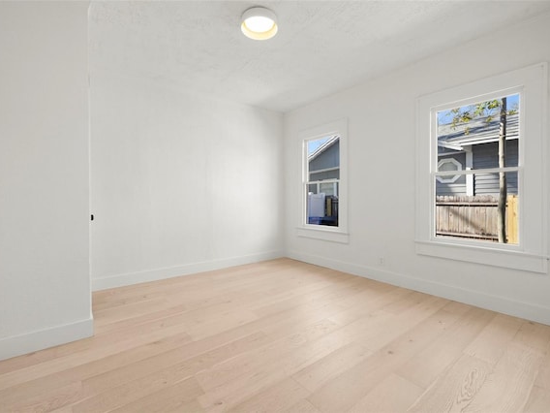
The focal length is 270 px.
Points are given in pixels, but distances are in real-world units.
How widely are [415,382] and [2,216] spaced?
2906 mm

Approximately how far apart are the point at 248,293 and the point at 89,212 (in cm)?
180

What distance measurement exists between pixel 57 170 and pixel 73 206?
0.97 ft

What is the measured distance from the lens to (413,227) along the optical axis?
3.18 metres

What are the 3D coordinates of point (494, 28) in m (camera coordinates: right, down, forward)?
(2.07, -1.67, 2.51)

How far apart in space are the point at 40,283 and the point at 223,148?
289 centimetres

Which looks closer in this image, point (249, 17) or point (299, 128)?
point (249, 17)

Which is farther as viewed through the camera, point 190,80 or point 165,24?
point 190,80

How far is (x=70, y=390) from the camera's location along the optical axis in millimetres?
1513

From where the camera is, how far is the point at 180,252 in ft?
12.6

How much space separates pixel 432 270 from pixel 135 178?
381cm

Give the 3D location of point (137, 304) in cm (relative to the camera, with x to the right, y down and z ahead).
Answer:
(-144, 102, 277)

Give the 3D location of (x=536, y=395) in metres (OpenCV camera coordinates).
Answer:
(1.45, 1.04, 1.47)

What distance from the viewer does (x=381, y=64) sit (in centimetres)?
317

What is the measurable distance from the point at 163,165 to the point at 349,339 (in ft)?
10.3

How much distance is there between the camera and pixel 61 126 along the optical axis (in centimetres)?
205

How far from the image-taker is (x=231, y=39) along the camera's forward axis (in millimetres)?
2639

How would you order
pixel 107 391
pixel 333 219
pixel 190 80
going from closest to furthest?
pixel 107 391 → pixel 190 80 → pixel 333 219

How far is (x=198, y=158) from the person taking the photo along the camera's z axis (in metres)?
4.02

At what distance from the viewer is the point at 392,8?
7.32 ft

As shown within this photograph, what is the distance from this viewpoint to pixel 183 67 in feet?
10.5

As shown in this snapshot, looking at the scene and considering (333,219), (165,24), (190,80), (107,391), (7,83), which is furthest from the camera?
(333,219)

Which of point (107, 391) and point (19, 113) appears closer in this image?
point (107, 391)
